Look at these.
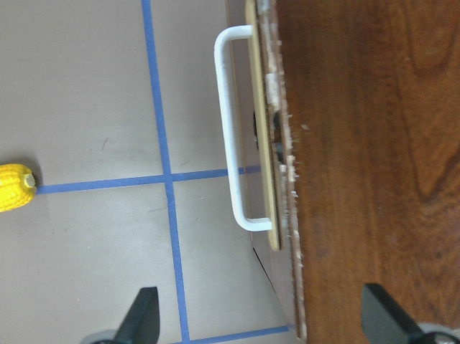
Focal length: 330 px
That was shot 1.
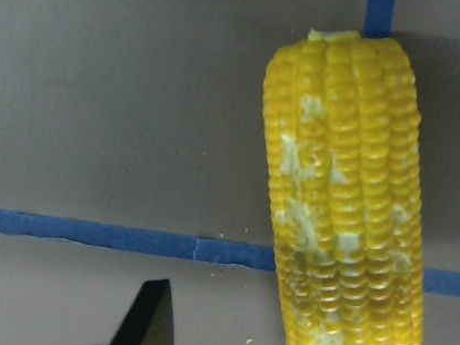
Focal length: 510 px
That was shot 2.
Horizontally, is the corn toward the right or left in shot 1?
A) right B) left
B)
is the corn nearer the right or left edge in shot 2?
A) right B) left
A)
